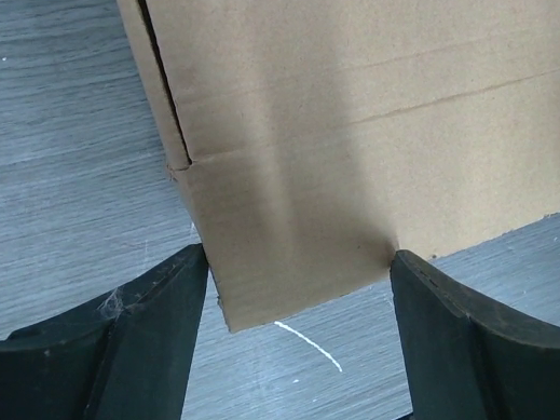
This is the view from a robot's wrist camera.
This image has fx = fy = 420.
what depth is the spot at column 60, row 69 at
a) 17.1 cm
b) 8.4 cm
a
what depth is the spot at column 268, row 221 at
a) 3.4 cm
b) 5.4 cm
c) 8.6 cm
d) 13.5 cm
d
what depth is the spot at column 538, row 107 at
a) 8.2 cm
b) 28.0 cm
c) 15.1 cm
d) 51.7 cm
c
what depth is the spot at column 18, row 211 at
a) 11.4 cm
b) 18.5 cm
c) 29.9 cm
b
